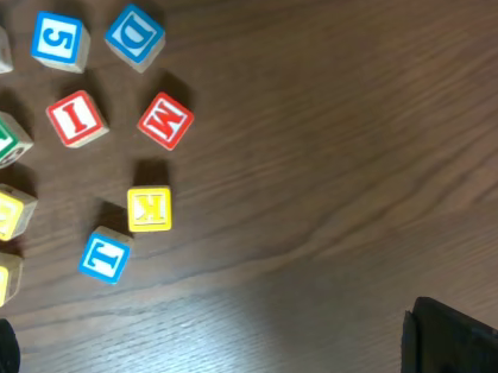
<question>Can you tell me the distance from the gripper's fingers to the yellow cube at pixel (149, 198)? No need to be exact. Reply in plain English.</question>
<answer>Distance from the fingertips to the yellow cube at pixel (149, 198): 7 inches.</answer>
